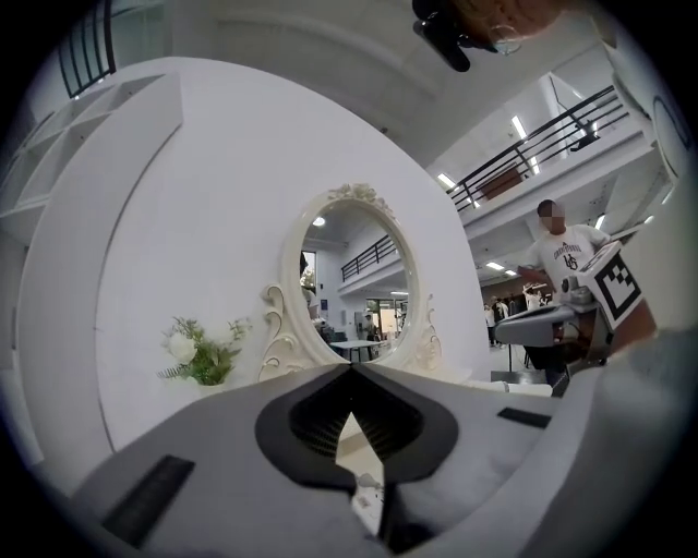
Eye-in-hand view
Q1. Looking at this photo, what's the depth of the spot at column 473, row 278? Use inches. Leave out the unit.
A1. 39.9

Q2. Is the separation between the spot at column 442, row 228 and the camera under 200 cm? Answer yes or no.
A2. yes

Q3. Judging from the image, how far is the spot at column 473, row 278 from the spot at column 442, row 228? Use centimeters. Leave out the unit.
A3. 44.3

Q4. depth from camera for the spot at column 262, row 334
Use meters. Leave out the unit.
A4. 0.363

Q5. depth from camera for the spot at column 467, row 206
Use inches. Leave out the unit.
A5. 116.0

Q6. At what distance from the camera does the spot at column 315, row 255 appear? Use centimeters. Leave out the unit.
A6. 50.0

